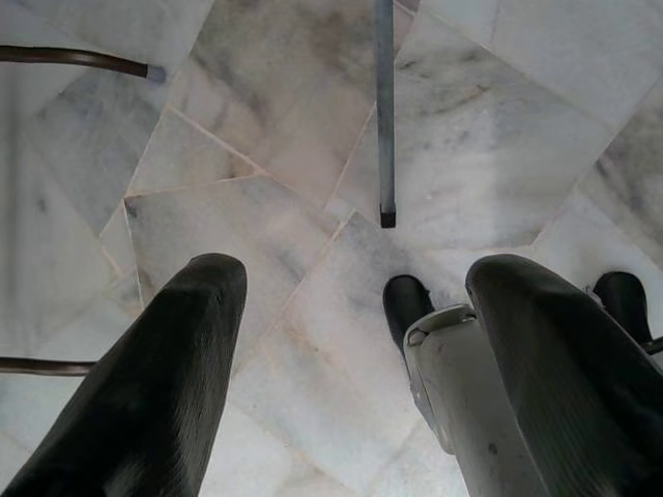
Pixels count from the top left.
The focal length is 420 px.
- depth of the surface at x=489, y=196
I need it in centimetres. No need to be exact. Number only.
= 63
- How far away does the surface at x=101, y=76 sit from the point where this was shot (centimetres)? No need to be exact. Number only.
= 68
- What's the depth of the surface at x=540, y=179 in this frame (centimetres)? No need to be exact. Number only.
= 62
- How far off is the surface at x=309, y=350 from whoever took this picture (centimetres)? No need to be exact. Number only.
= 65
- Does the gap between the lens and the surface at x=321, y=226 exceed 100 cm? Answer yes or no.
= No
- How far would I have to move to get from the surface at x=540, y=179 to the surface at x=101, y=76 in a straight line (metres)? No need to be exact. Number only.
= 0.71
